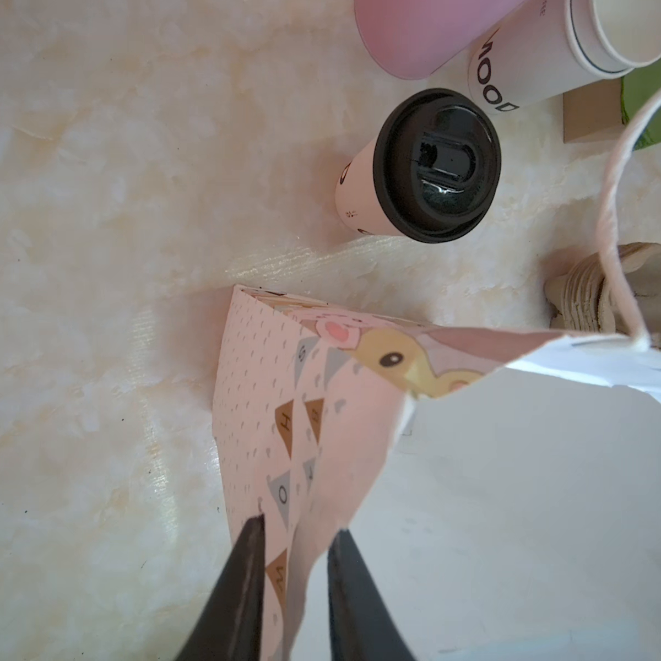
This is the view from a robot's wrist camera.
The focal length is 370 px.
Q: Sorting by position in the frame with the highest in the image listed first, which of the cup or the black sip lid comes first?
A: the cup
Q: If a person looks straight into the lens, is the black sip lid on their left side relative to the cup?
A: no
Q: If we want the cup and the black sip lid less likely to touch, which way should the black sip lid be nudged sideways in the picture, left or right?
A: left
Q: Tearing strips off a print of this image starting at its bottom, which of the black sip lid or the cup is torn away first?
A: the black sip lid
